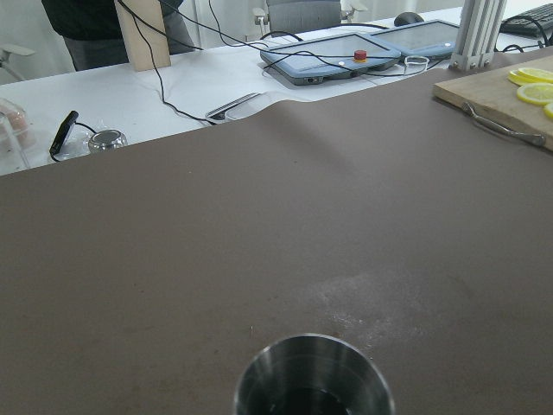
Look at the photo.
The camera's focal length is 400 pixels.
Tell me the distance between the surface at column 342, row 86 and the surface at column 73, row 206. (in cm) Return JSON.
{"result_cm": 67.1}
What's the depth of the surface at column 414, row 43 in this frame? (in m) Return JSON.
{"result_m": 1.052}
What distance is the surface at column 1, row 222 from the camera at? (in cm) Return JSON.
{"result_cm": 38.3}
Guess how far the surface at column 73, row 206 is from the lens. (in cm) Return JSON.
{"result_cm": 39.9}
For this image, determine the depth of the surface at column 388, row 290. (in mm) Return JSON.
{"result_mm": 304}
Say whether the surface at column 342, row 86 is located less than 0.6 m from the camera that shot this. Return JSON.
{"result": false}
